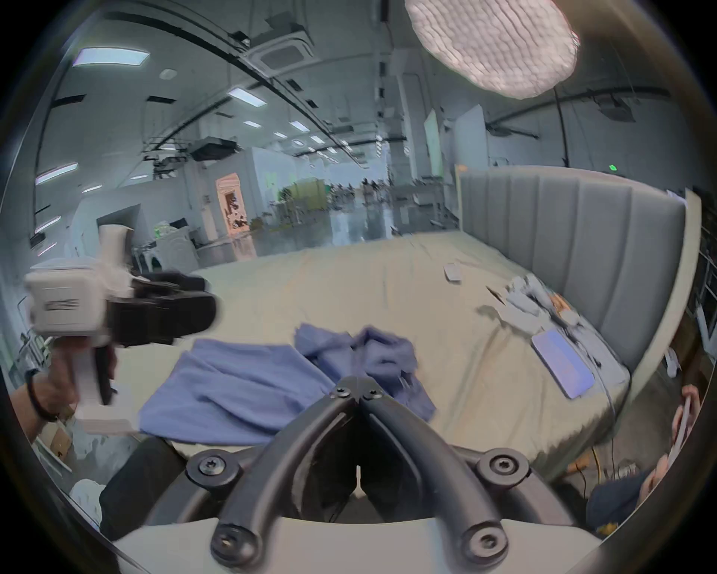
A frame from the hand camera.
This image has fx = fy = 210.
Out of the spot at pixel (378, 345) and the spot at pixel (308, 175), which one is the farther away?
spot at pixel (308, 175)
In three-dimensional space, how far apart are the spot at pixel (200, 197) and the spot at pixel (198, 149), in meters?
1.94
closest to cam between the spot at pixel (305, 401) and the spot at pixel (200, 197)?
spot at pixel (305, 401)
Give me the range from the camera to the spot at pixel (198, 149). (Unit: meters)
4.46
What distance is the spot at pixel (426, 166) from the camera at, in meters?
5.16
Please give distance of the spot at pixel (242, 161) from the spot at pixel (378, 345). (Unit: meters)
8.09
how far away is the spot at pixel (305, 401) from the spot at pixel (426, 166)
(Unit: meters)
6.36
